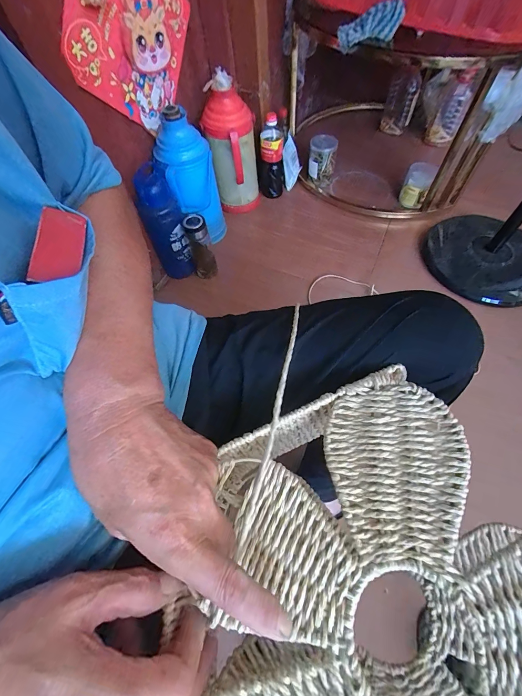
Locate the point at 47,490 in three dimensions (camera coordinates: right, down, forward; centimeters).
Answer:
(-14.0, 9.2, 21.6)

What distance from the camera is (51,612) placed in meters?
0.188

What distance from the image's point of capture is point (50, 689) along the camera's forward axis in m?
0.167

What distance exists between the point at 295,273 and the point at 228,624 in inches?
33.89

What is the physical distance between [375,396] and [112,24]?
837 millimetres

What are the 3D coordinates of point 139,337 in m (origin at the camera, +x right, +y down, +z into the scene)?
(-0.096, -0.010, 0.249)

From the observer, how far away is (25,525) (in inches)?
8.39

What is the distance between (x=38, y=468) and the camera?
0.217m

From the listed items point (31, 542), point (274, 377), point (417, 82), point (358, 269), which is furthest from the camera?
point (417, 82)

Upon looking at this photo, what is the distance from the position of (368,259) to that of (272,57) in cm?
66.3

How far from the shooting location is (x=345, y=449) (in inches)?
10.53

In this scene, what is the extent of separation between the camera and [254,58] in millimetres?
784

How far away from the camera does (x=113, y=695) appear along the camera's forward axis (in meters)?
0.173

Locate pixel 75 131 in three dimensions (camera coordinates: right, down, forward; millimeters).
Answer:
(-154, -182, 251)

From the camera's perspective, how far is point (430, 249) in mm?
951

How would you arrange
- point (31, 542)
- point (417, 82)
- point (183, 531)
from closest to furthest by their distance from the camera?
point (183, 531) < point (31, 542) < point (417, 82)

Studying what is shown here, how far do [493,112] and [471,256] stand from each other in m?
0.400

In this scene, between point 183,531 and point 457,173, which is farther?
point 457,173

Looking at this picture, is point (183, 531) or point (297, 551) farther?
point (297, 551)

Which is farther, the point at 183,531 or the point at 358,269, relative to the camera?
the point at 358,269

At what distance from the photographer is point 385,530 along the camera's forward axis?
23.4cm

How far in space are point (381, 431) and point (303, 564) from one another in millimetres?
118

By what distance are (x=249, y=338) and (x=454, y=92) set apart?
1.475m
